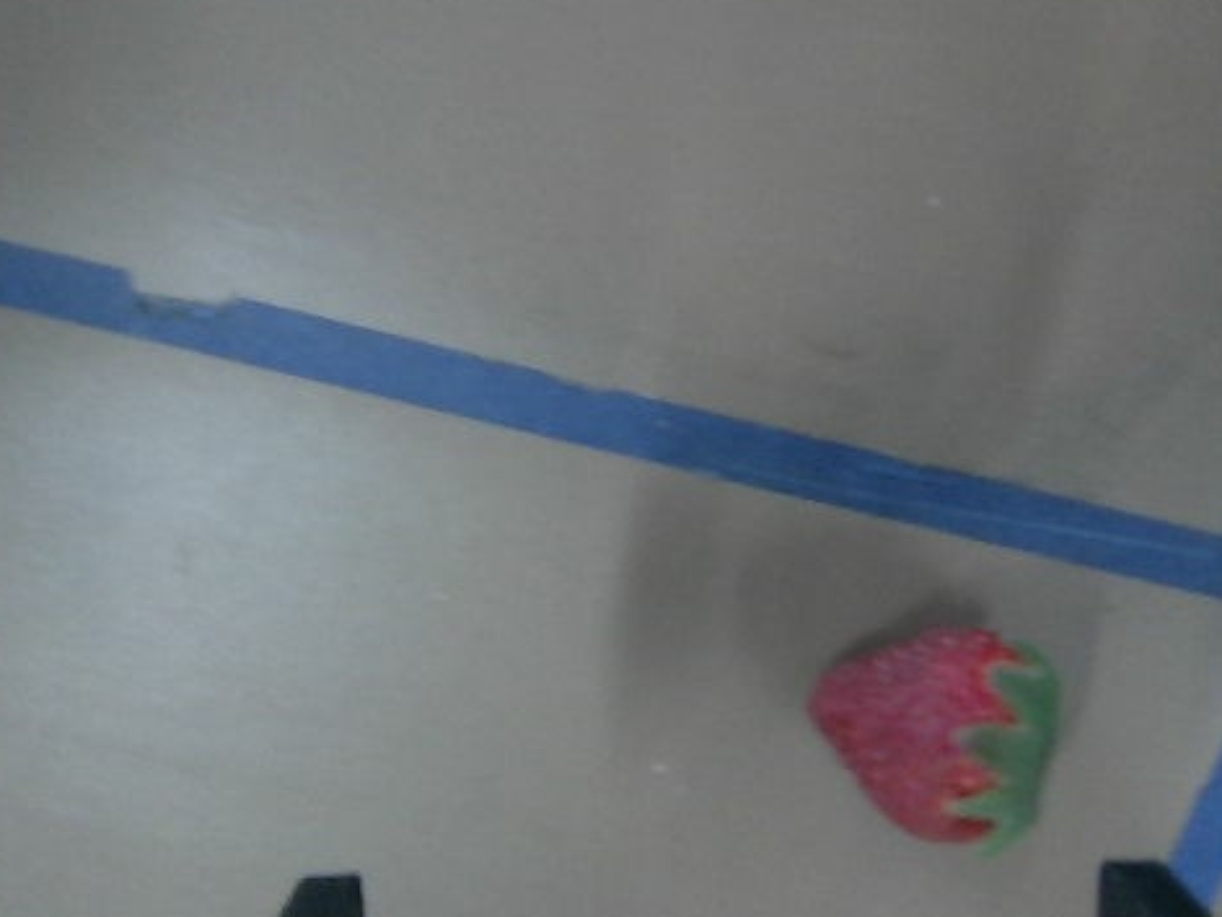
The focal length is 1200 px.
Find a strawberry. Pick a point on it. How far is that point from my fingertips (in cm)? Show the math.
Where the fingertips would meet: pixel (724, 895), depth ≈ 16.0 cm
Strawberry: pixel (935, 718), depth ≈ 16.9 cm
Ahead = object depth - fingertip depth = 16.9 - 16.0 = 0.9 cm
Right of the fingertips ≈ 3.0 cm
Down from the fingertips ≈ -2.2 cm
Total distance = sqrt(ahead^2 + right^2 + down^2) = sqrt(0.9^2 + 3.0^2 + (-2.2)^2) = 3.8 cm
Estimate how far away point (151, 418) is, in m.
0.186
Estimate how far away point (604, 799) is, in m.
0.200
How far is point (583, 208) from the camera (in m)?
0.176
